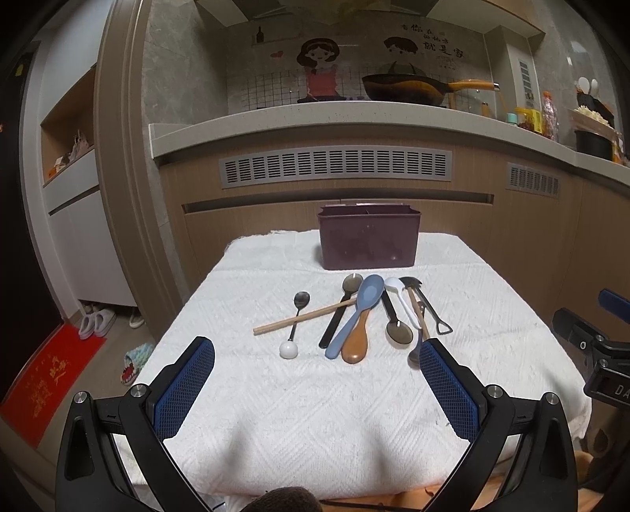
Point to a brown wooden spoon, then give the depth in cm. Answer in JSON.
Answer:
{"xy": [356, 340], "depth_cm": 27.9}

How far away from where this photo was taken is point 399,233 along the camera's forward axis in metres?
0.41

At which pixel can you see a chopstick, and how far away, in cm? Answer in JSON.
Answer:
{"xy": [303, 316], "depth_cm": 32.9}

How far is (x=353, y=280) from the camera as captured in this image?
1.291 ft

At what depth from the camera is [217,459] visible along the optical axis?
15.4cm

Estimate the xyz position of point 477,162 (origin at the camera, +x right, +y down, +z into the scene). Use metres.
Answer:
(0.423, -0.275, 0.490)

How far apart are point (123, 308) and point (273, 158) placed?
145.0 cm

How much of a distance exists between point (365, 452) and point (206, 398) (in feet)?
0.57

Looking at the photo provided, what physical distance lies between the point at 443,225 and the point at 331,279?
0.38m

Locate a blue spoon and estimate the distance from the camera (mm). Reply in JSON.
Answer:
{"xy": [370, 291], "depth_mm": 349}

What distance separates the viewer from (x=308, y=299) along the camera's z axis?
0.37m

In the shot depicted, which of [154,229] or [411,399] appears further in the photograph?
[154,229]

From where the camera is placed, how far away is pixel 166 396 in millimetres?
63

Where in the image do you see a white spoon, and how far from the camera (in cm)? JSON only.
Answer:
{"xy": [402, 301], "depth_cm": 35.1}

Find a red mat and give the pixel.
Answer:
[47, 378]

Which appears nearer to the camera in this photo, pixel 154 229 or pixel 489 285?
pixel 489 285

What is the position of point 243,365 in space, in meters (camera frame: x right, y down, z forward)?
(-0.086, 0.117, 0.261)

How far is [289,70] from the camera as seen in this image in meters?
0.85

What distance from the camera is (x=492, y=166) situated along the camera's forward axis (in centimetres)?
48.5

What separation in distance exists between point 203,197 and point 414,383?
63.6 cm

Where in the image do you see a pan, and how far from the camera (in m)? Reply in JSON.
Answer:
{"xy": [402, 89], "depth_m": 0.577}

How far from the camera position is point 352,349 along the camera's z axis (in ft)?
0.88

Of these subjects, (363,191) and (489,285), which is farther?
(363,191)
